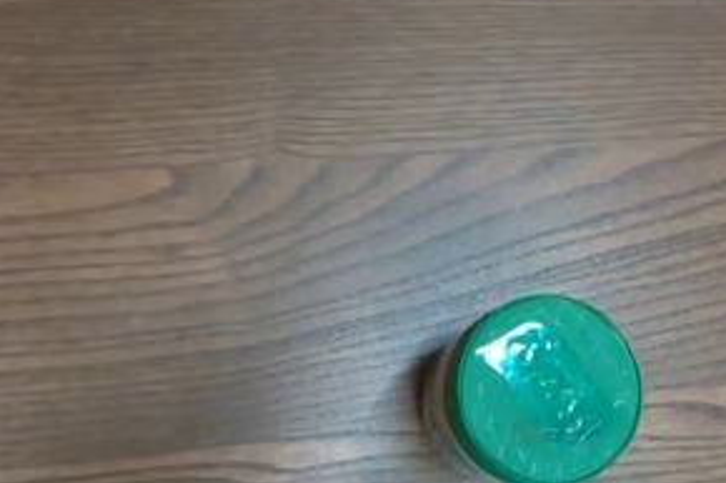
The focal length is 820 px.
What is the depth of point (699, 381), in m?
0.372
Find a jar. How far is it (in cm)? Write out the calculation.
Pixel: (531, 384)
Edge pixels: (469, 465), (611, 323)
Size in the image = sqrt((611 - 469)^2 + (465 - 323)^2) = 201 px
Actual size ≈ 6.8 cm
Distance from the camera = focal length * actual size / size in the image = 820 * 6.8 / 201 = 27.7 cm
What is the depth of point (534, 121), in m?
0.385
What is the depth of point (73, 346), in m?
0.335
